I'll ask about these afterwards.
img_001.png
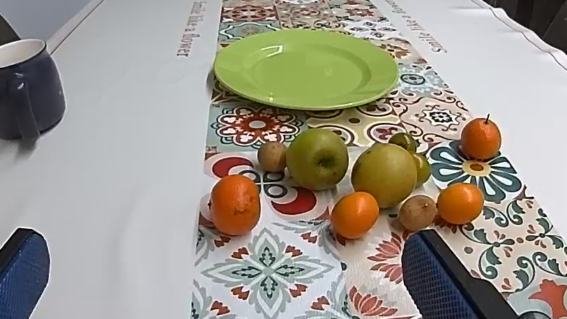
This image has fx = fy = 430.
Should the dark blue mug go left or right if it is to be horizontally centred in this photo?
right
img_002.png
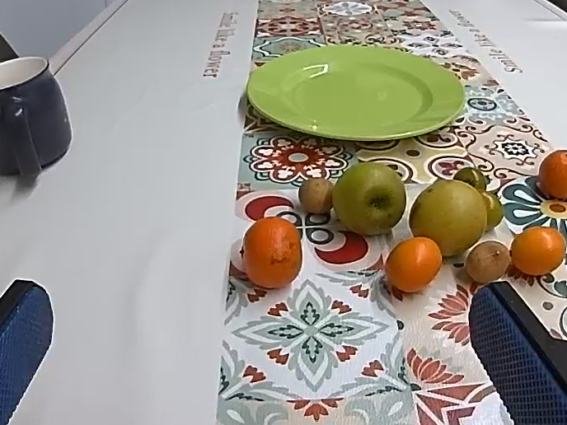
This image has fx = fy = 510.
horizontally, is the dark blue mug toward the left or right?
left
